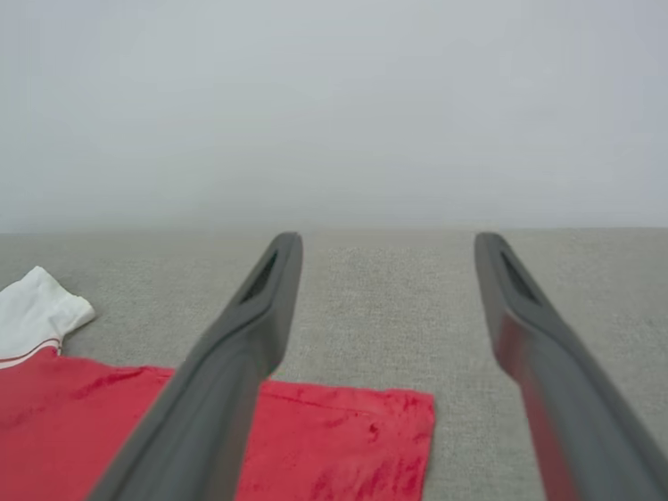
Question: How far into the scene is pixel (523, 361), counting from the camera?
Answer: 77 millimetres.

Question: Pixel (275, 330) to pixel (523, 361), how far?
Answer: 47 millimetres.

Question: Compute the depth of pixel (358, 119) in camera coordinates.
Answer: 578 millimetres.

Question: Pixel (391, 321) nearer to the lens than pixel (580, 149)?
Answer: Yes.

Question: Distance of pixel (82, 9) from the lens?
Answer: 576 millimetres.

